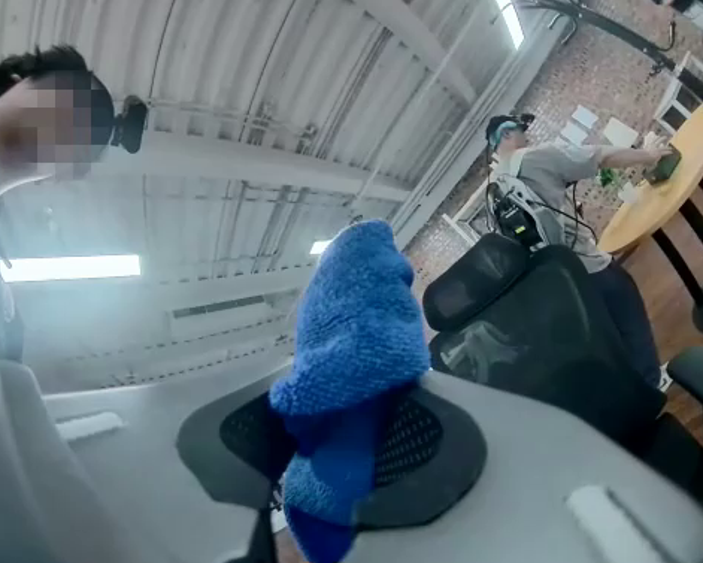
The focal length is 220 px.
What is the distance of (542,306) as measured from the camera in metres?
0.469

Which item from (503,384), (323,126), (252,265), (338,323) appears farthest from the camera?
(252,265)

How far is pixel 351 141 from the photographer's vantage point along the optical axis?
6.684 feet

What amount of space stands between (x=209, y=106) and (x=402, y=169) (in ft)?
7.986

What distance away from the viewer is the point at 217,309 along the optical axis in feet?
9.030

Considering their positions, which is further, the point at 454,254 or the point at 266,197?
the point at 454,254

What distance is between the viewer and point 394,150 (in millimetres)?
2431

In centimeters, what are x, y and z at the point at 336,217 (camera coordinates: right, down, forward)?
(-19.8, -86.4, 294.4)

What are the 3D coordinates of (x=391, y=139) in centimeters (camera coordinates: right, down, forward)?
(47.5, -157.7, 221.0)

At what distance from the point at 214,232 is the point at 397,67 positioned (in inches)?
96.80

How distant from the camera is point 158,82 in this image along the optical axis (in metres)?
0.795

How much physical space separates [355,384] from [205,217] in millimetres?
2340

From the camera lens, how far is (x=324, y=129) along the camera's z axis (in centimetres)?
176.9

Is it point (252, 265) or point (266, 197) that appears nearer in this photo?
point (266, 197)

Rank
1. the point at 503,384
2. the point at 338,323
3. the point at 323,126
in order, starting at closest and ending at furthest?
the point at 338,323, the point at 503,384, the point at 323,126

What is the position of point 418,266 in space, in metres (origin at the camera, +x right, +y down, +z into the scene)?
(1.074, -0.225, 3.540)

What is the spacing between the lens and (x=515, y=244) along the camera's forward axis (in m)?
0.518

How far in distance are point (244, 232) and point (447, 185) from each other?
2.722 metres

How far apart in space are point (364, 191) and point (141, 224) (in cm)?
223.3

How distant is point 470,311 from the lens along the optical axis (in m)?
0.609

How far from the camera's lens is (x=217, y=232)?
2061 millimetres

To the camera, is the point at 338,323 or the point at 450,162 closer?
the point at 338,323

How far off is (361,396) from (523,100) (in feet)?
11.967
